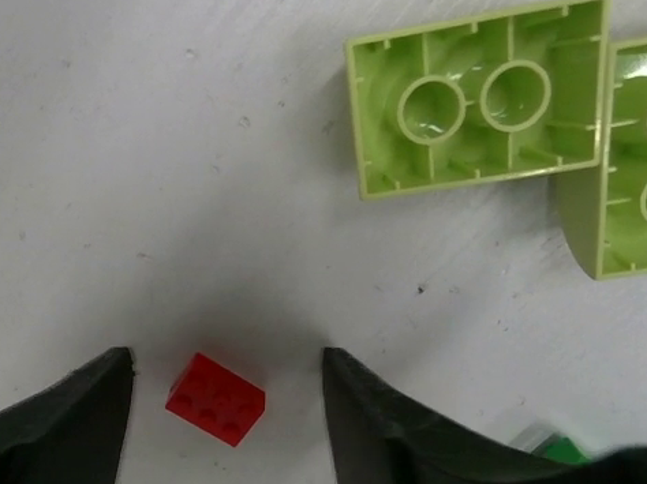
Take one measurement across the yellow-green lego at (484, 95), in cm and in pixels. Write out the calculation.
Actual size ≈ 3.1 cm
Edges: (473, 16), (497, 180)
Size in the image = √((497 − 473)² + (180 − 16)²) = 166 px
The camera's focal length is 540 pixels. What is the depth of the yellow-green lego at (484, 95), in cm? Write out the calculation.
Distance from the camera = focal length × actual size / size in the image = 540 × 3.1 / 166 = 10.1 cm
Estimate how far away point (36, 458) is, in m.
0.084
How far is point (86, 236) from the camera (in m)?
0.141
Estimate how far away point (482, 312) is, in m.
0.142
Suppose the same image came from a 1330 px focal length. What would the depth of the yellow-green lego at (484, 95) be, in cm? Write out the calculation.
Distance from the camera = focal length × actual size / size in the image = 1330 × 3.1 / 166 = 24.8 cm
